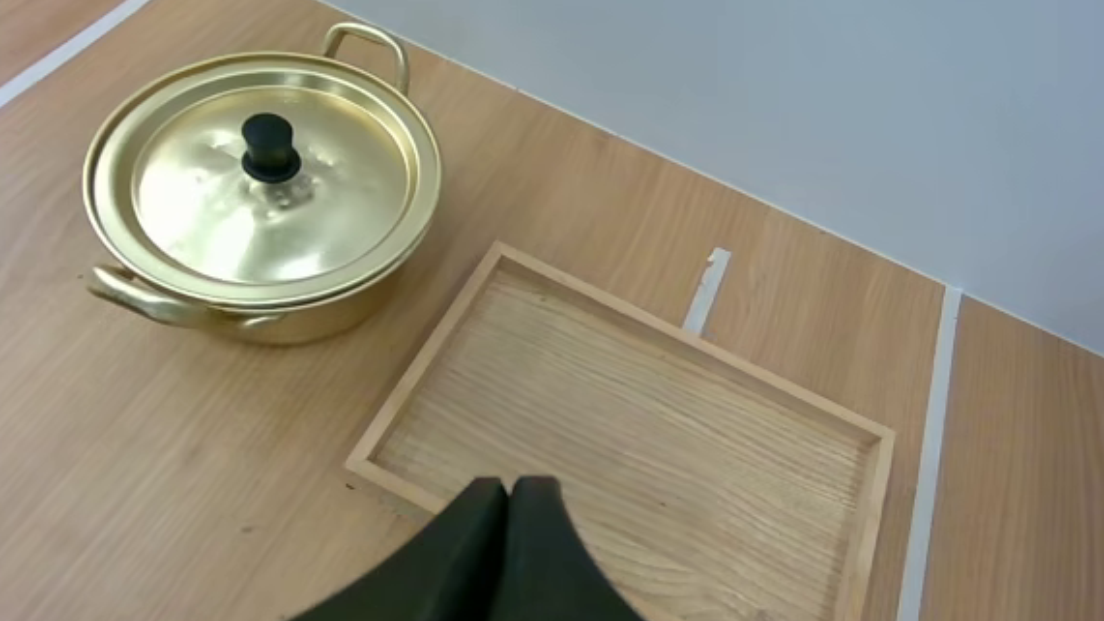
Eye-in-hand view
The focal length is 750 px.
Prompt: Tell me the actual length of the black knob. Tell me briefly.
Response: End to end, the black knob spans about 3 centimeters.

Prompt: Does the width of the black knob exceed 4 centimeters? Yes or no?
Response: No.

